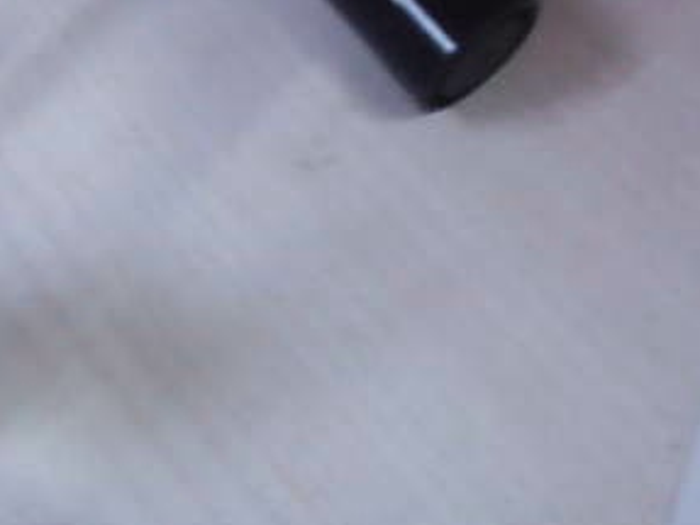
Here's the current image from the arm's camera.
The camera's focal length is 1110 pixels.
Query: What's the distance from my viewpoint to the spot at column 262, row 111? A rough figure will do.
Result: Its depth is about 144 mm.
Query: How far away does the spot at column 603, row 59 sit from the point where this was shot? A rough figure will do.
Result: Looks like 142 mm.
Query: The spot at column 262, row 111 is how far from the spot at column 603, row 59? A rough figure will do.
Result: I get 43 mm.
Query: How far away from the viewer does the spot at column 679, row 6 sit? A rough figure will do.
Result: Roughly 144 mm from the viewpoint.
